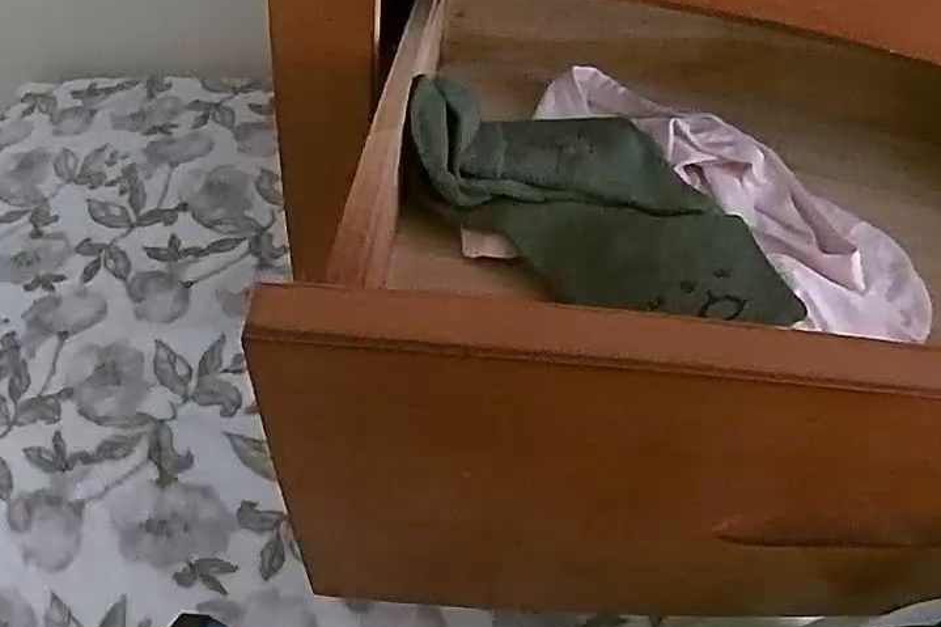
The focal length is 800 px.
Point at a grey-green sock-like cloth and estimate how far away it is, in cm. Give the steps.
Pixel: (586, 199)
Edges: (417, 169), (759, 248)
Size in the image = sqrt((759 - 417)^2 + (248 - 169)^2) = 351 px
Actual size: about 14.3 cm
Depth = focal length * actual size / size in the image = 800 * 14.3 / 351 = 32.6 cm
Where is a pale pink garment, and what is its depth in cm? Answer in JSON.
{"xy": [855, 282], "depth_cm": 34.0}
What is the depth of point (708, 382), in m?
0.194
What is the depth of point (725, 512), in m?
0.244
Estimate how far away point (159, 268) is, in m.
0.533
